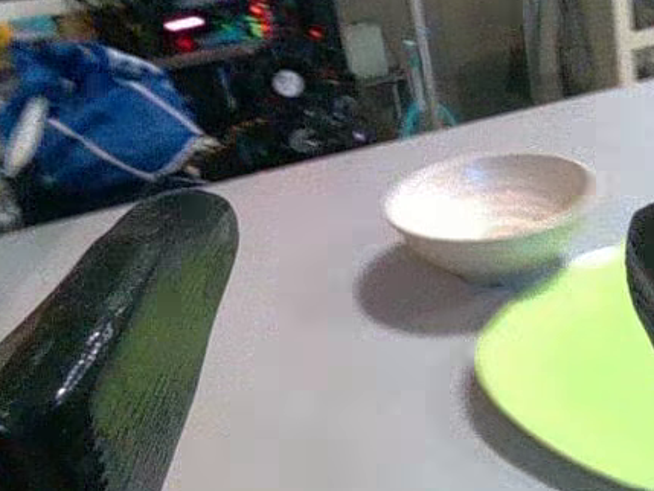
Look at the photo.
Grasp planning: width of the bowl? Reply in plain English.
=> Just about 132 millimetres.
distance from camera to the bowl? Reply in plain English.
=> It's about 497 millimetres away.
